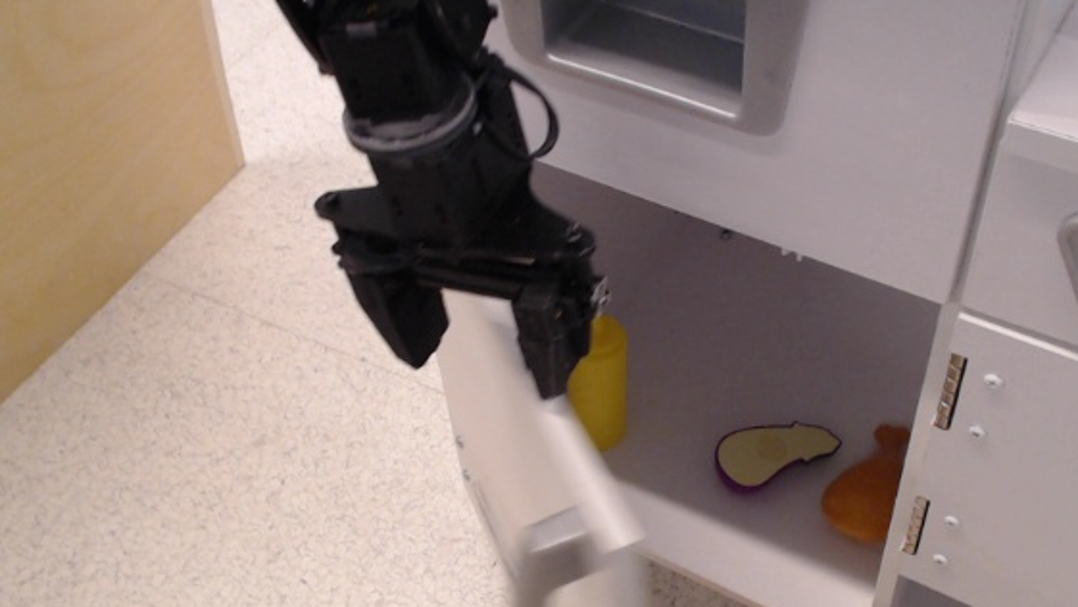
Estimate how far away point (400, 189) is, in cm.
35.7
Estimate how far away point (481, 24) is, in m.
0.348
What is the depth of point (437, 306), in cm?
43.1
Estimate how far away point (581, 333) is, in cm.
40.6
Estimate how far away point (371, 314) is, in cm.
40.7
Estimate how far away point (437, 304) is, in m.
0.431
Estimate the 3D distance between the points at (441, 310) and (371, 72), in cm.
12.8
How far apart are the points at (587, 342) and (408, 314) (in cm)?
6.5
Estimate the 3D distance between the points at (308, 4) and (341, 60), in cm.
1.9
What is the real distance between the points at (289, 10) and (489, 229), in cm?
9.2
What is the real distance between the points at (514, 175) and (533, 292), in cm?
4.2
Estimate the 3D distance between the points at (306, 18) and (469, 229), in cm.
7.9
